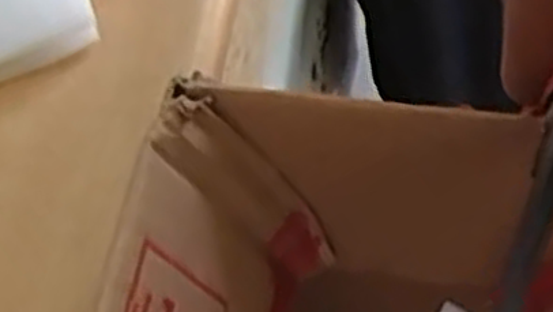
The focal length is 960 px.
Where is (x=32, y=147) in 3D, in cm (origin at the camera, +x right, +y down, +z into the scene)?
(-7.8, -0.3, 31.4)

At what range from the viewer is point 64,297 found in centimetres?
29.0

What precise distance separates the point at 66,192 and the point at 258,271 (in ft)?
0.244

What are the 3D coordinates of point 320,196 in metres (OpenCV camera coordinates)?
(0.013, 0.011, 0.271)

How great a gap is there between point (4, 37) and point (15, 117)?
0.087 ft

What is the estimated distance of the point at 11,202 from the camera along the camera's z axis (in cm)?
30.6

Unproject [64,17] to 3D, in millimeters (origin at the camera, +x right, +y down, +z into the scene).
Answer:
(-68, -45, 312)

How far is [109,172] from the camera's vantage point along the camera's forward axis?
31.1cm

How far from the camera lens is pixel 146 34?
33.0 centimetres

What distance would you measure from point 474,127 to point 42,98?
153 millimetres

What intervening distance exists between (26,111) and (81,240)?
0.163ft

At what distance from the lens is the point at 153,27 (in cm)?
33.1

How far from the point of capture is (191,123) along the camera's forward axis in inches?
9.36

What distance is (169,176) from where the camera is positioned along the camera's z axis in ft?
0.780

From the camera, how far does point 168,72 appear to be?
1.077 feet

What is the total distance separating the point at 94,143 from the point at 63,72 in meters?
0.027

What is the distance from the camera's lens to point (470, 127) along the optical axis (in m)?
0.233
